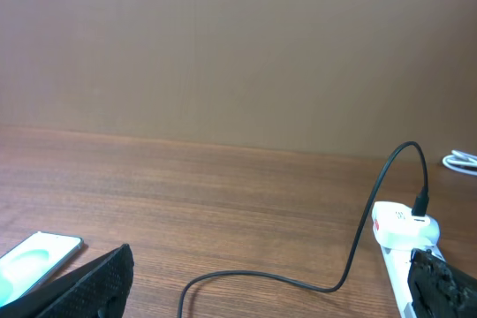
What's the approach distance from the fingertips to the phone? 16.6 cm
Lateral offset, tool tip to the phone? left 26.6 cm
